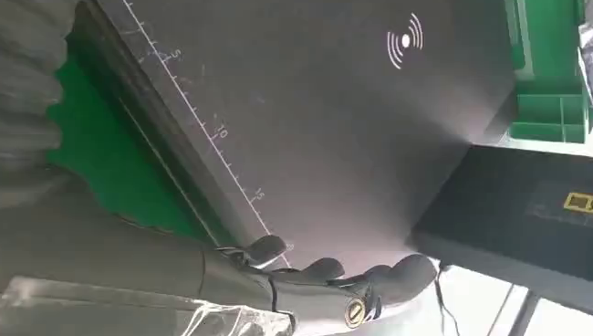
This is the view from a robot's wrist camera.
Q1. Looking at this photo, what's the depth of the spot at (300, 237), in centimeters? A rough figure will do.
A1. 30

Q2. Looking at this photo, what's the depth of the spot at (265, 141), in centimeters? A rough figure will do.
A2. 26

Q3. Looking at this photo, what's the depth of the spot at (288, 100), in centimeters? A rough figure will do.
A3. 27

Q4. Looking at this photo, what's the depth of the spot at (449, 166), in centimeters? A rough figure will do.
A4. 42

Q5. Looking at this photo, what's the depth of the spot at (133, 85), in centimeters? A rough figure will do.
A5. 21

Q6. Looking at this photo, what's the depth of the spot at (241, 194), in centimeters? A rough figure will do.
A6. 26

